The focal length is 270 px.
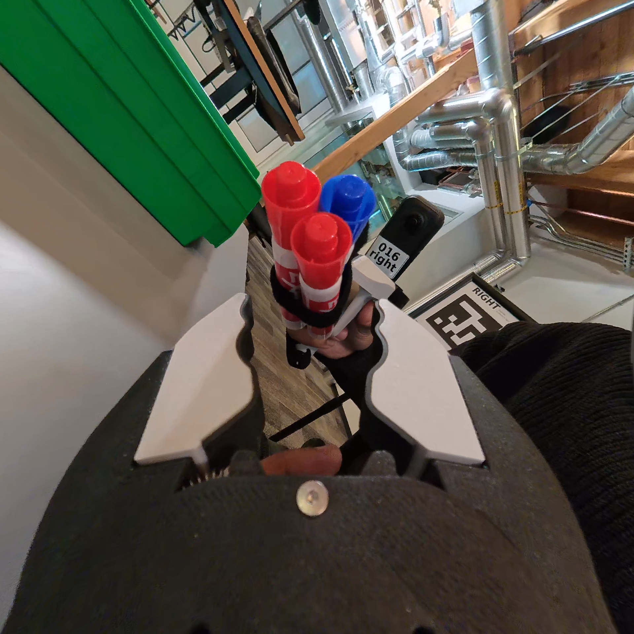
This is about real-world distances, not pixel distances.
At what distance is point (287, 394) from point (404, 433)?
6.855 ft

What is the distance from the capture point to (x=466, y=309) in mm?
841

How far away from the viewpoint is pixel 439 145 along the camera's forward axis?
3016mm

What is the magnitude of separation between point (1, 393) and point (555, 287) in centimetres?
345.5

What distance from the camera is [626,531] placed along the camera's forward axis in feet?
0.563

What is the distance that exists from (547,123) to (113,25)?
3541 mm

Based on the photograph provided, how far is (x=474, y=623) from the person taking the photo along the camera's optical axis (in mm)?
37

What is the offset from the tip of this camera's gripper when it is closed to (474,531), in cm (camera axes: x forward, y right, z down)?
(-9.9, 2.9, 4.6)

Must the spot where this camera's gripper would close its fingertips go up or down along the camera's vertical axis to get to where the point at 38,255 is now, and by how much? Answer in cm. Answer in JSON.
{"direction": "up", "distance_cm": 2.2}

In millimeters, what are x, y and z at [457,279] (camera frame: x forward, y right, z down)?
(3151, 1664, -444)

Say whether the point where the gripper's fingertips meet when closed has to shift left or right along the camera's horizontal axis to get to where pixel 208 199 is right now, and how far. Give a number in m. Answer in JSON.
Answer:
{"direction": "left", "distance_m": 0.101}

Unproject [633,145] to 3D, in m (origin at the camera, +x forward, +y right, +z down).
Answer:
(2.156, 2.562, -1.388)

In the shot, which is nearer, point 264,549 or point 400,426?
point 264,549

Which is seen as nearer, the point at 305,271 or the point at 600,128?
the point at 305,271

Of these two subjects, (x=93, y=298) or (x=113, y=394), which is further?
(x=93, y=298)

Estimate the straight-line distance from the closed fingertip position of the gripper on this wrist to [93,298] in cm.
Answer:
12.2

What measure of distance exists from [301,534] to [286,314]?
11.5cm

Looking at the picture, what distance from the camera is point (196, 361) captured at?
0.283ft

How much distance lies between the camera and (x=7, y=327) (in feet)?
0.344

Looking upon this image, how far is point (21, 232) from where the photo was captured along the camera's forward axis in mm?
133

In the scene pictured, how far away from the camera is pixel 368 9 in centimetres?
329.6

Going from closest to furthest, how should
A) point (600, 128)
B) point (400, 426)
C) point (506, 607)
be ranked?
point (506, 607) → point (400, 426) → point (600, 128)

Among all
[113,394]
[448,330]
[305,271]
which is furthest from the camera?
[448,330]

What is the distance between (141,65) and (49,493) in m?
0.269

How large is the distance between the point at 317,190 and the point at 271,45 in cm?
178.7

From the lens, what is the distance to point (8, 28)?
179mm

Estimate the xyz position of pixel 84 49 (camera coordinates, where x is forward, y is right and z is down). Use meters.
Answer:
(0.188, -0.164, -0.189)
